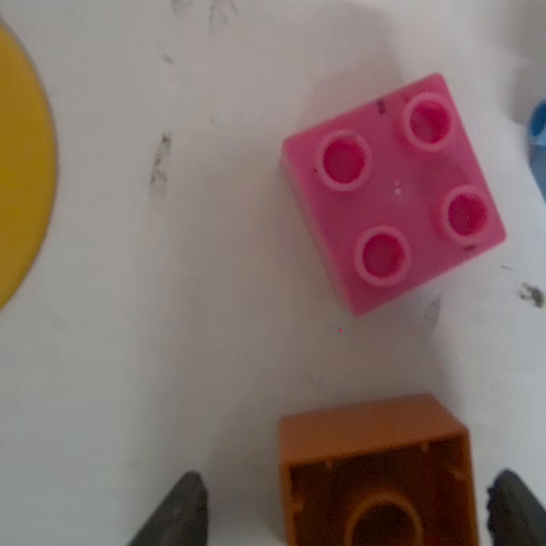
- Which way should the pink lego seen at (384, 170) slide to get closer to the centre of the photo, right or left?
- Left.
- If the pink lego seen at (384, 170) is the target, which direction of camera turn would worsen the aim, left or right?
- Left.
